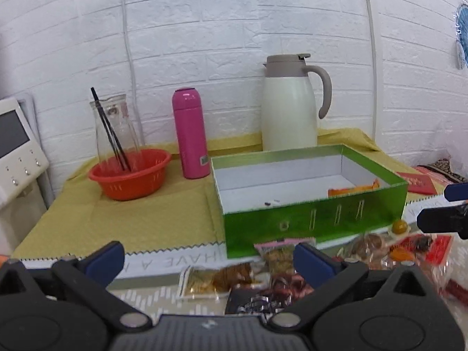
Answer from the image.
Q: Once the picture is given a quarter turn to the left, is the pink flask positioned lower or higher than the red packet located at (x=421, y=184)?
A: Lower.
Q: If pixel rows were numbered from the bottom of the photo upward, which of the red packet located at (x=421, y=184) or the pink flask would sit on a higher-numbered row?
A: The pink flask.
Q: Scanning the image right to left, which of the red packet located at (x=421, y=184) or the pink flask would the arm reach last?
A: The pink flask.
